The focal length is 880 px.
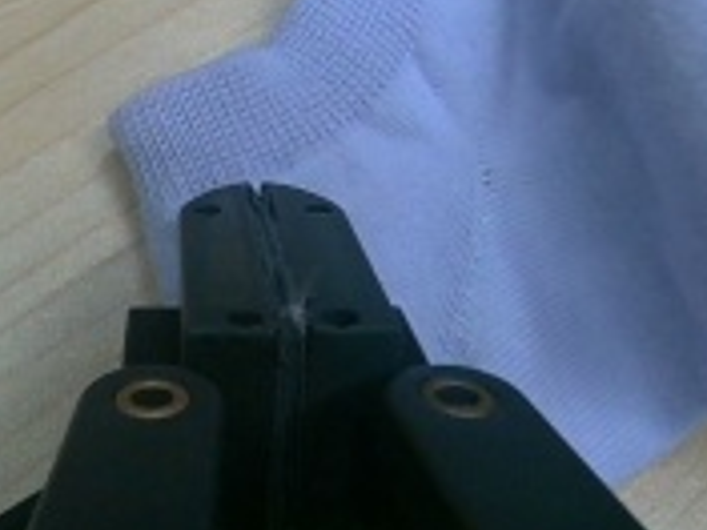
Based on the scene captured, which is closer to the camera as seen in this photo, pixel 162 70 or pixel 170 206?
pixel 170 206

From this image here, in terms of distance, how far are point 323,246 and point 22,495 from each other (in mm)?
47

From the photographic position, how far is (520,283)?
0.347 ft

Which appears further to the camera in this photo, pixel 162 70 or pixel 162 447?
pixel 162 70

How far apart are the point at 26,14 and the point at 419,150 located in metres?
0.06

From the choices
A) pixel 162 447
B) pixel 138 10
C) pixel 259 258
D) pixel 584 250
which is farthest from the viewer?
pixel 138 10

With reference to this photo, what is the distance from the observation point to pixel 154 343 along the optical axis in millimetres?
82

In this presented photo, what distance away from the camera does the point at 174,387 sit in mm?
72

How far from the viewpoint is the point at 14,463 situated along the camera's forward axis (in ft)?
0.32

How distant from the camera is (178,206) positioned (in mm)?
100

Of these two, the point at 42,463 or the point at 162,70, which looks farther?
the point at 162,70

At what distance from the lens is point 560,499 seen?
2.52 inches

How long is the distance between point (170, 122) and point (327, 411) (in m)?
0.04

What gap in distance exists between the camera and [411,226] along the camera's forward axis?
10.5 cm

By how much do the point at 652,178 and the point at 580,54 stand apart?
0.055 feet

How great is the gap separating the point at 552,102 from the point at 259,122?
0.04m

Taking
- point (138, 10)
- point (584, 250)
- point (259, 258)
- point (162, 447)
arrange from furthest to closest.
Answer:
point (138, 10)
point (584, 250)
point (259, 258)
point (162, 447)

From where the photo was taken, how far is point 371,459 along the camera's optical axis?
0.08m

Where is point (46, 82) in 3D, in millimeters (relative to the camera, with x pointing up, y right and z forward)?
(27, -44, 120)

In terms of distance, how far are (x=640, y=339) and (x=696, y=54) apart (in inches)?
1.25

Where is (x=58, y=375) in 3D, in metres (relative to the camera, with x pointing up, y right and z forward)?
(-0.014, -0.037, 0.104)

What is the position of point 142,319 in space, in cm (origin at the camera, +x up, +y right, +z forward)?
(-0.5, -2.1, 8.4)

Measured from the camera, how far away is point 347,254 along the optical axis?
0.09m
